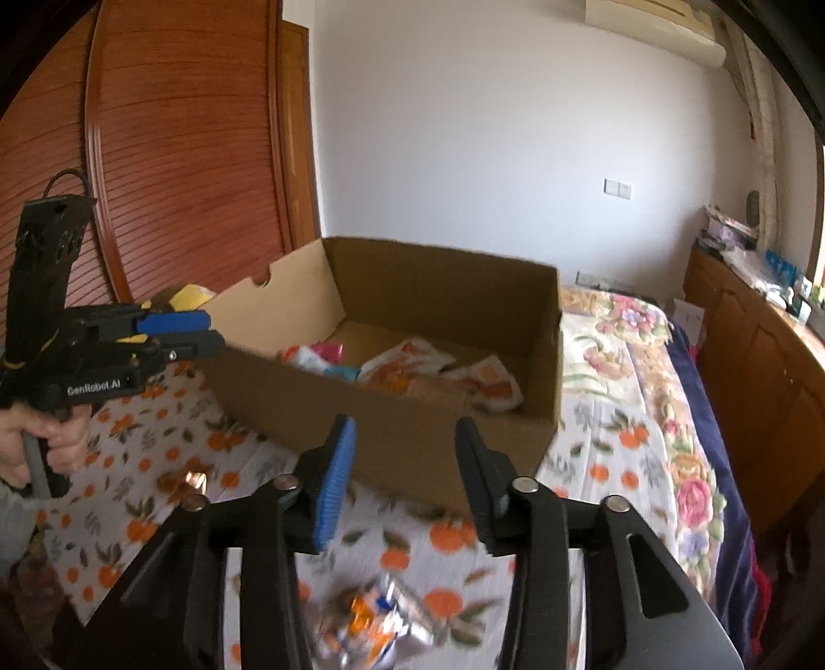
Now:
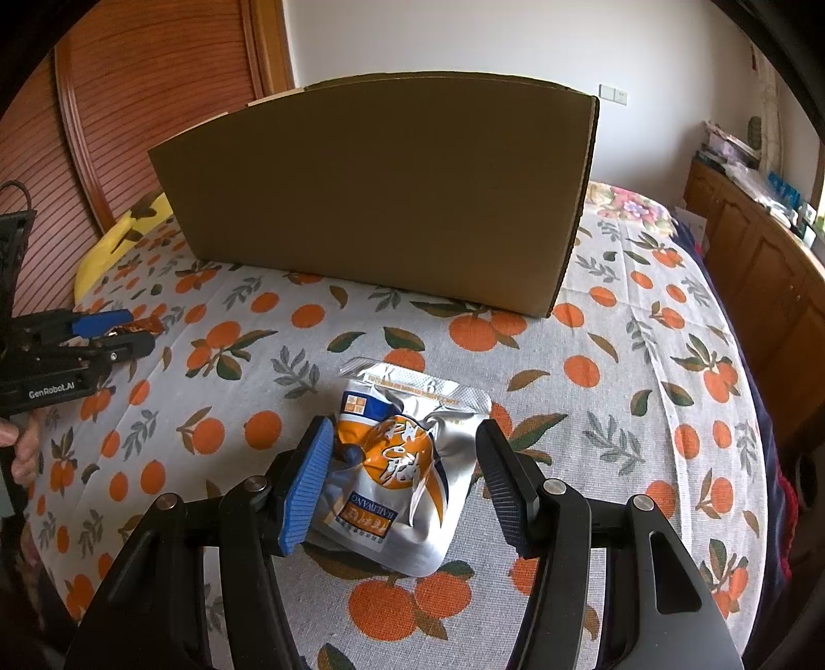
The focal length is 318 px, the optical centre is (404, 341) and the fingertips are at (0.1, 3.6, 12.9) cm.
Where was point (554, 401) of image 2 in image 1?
[495, 591]
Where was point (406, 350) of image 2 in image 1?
[396, 551]
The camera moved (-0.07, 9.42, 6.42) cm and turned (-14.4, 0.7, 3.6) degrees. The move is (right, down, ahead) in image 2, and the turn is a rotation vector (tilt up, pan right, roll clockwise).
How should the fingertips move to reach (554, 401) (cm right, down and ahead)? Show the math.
Match in image 1: (495, 591)
Lens distortion: too large to triangulate
Depth by eye ≈ 13.6 cm
Right of the camera ≈ 7.1 cm
Down from the camera ≈ 2.9 cm
Offset = (right, down, depth) - fingertips = (7.1, 2.9, 13.6) - (0.1, 3.6, 12.9) = (7.0, -0.7, 0.7) cm
Would closing now pinch that exact spot? no
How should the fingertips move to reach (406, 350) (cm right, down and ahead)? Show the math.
Match in image 1: (396, 551)
Lens distortion: too large to triangulate
Depth by eye ≈ 16.3 cm
Right of the camera = (x - centre x) × depth / focal length = (406 - 404) × 16.3 / 318 = 0.1 cm
Down from the camera = (y - centre y) × depth / focal length = (350 - 341) × 16.3 / 318 = 0.5 cm
Offset = (right, down, depth) - fingertips = (0.1, 0.5, 16.3) - (0.1, 3.6, 12.9) = (0.0, -3.1, 3.4) cm
Would closing now pinch that exact spot? no
